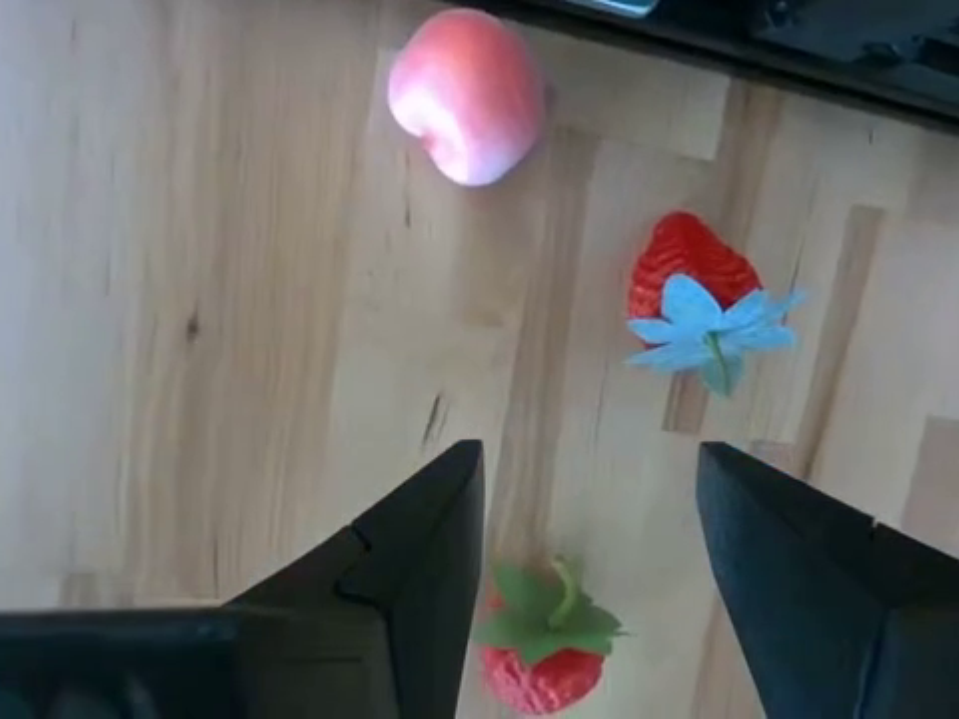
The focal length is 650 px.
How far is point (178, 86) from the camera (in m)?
0.143
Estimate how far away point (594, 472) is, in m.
0.181
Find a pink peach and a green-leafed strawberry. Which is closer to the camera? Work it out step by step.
Pink peach: at (466, 120), depth ~ 13.4 cm
Green-leafed strawberry: at (550, 650), depth ~ 15.7 cm
Compare the depths: 13.4 < 15.7
Closer to the camera: pink peach
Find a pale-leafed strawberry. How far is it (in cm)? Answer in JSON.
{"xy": [698, 280], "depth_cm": 14.4}
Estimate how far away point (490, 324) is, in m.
0.167
